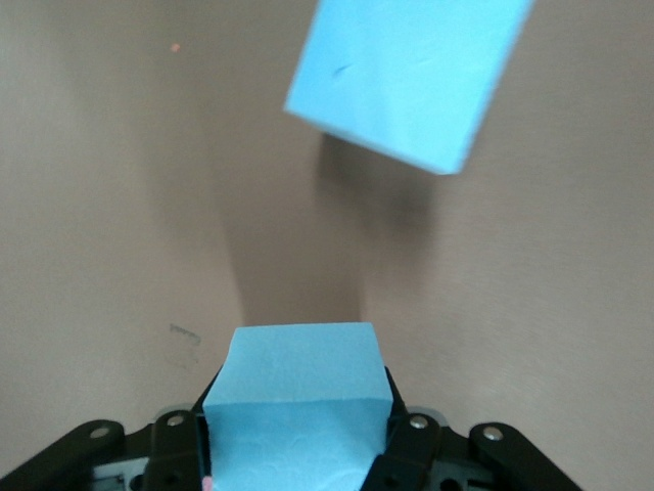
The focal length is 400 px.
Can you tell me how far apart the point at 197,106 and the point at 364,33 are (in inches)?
4.39

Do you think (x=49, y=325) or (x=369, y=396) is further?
(x=49, y=325)

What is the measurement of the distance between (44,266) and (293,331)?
6.99 inches

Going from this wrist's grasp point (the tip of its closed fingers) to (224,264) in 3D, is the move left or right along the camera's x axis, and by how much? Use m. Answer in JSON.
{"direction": "left", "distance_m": 0.047}

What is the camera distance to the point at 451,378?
0.661 feet

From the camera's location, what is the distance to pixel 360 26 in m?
0.122

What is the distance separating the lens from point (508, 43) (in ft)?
0.383

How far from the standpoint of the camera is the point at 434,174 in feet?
0.605

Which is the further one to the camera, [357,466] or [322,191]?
[322,191]

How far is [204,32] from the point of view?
0.636 ft

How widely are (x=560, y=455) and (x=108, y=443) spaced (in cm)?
20.5

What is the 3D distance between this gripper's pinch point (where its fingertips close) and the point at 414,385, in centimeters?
6.9

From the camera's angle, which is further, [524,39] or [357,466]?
[524,39]

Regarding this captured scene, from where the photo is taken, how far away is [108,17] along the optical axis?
202mm

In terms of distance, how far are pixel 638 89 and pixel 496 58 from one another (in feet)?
0.300

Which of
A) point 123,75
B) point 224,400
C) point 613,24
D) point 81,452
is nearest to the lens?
point 81,452

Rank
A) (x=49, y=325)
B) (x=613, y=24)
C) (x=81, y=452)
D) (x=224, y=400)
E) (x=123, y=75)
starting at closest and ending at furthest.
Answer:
1. (x=81, y=452)
2. (x=224, y=400)
3. (x=613, y=24)
4. (x=123, y=75)
5. (x=49, y=325)

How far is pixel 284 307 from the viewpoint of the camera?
0.212 metres

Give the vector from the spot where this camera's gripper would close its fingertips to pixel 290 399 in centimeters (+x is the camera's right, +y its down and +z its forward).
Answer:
(-0.1, -1.8, -4.7)

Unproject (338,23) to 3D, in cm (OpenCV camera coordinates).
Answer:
(0.3, -7.1, 12.3)

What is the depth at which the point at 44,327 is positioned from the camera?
9.73 inches

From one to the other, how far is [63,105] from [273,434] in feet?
0.692

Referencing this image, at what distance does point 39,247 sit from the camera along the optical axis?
0.237 m

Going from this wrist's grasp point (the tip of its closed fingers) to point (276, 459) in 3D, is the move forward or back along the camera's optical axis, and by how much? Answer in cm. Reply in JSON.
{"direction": "back", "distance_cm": 4.3}

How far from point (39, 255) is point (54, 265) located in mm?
12

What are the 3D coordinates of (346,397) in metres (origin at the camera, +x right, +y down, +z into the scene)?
(0.005, 0.044, 0.117)

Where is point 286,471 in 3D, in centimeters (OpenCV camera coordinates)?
(-1.4, 6.9, 12.2)
